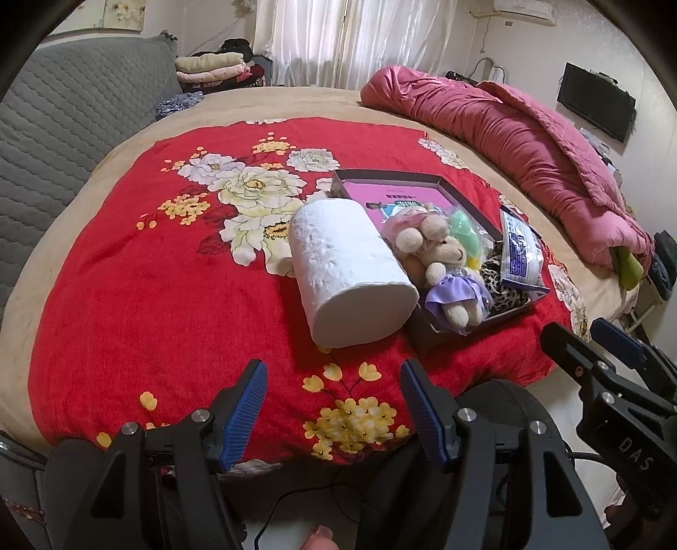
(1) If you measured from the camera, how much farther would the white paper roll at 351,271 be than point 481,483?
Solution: approx. 14.1 centimetres
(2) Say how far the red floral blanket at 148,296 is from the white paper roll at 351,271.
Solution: approx. 22.3 centimetres
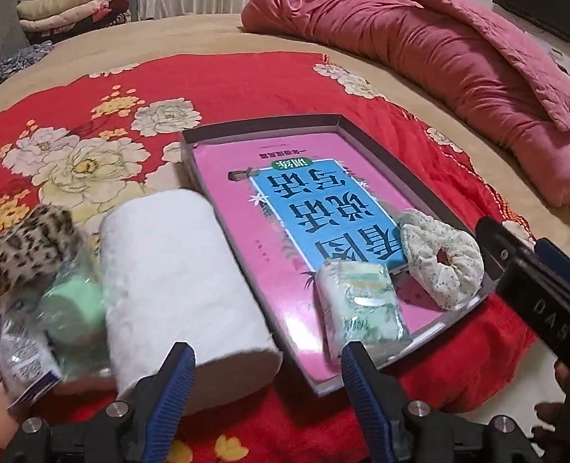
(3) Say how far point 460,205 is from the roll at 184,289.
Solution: approx. 34.6 centimetres
